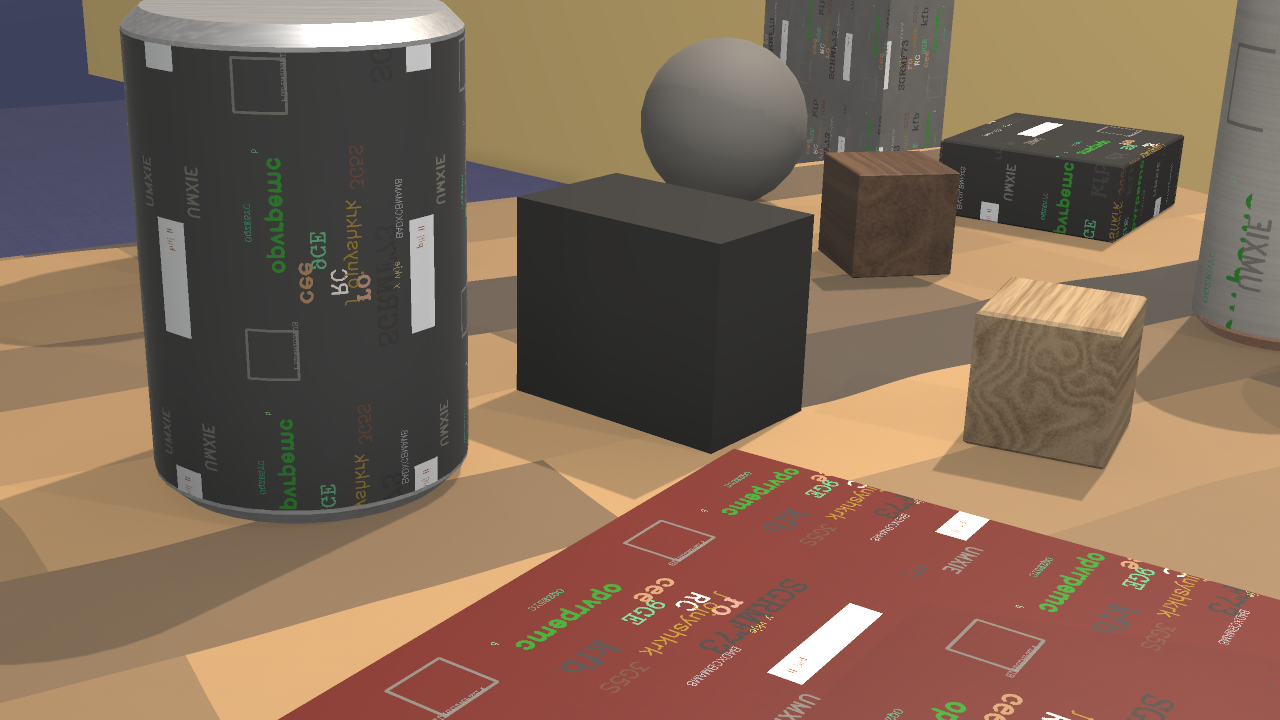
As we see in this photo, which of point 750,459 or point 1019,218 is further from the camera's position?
point 1019,218

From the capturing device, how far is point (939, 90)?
1.82 metres

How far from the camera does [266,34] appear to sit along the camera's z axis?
1.036ft

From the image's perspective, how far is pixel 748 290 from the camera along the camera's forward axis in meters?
0.39

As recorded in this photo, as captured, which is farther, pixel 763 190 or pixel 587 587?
pixel 763 190

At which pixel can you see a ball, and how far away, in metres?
(724, 119), 0.602 metres

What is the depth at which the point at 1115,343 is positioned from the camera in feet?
1.26

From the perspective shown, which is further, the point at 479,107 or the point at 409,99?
the point at 479,107

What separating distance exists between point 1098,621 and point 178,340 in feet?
0.65

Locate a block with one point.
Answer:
(888,213)

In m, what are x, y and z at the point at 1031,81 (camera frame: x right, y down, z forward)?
(0.731, -0.520, 2.958)

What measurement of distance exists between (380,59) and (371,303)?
52 millimetres

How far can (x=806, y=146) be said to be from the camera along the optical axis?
190.2cm

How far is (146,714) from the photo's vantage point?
279 mm

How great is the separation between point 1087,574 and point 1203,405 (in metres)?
0.17

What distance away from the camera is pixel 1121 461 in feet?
1.31

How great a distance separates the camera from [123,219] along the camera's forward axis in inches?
132.70

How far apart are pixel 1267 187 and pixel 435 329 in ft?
0.87

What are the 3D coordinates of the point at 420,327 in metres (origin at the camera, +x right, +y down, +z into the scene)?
(-0.048, -0.007, 0.349)
